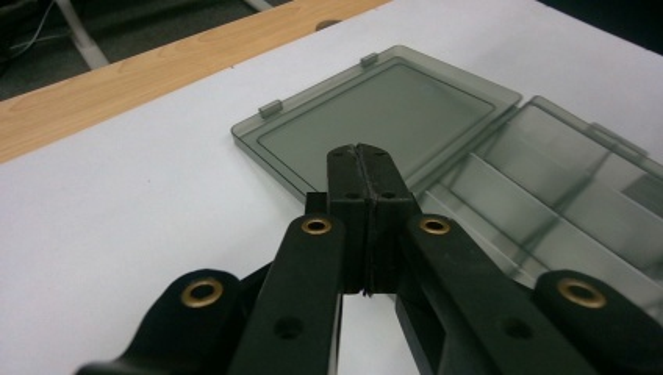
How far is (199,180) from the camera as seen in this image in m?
0.243

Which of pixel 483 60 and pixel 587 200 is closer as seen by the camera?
pixel 587 200

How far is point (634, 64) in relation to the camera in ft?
1.279

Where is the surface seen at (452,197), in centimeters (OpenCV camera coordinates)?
(9.0, 0.7, 25.1)

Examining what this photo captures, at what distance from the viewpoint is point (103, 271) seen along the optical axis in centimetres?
19.9

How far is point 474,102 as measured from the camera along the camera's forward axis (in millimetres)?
323

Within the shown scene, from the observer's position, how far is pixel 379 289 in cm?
8.8

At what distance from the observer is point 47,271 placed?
0.197 meters

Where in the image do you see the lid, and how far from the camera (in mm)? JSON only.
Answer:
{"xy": [383, 110], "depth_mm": 303}

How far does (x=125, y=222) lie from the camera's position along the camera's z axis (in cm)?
21.9

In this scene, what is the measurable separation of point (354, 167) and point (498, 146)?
19.6 cm

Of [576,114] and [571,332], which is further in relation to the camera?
[576,114]

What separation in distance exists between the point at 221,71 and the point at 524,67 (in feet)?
1.038

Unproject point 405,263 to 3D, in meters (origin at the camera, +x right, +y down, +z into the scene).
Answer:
(0.018, 0.018, 0.081)

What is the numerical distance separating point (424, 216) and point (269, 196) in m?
0.172

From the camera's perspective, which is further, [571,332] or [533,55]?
[533,55]

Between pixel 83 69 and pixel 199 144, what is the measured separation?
1391 mm

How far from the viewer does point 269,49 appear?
374 mm
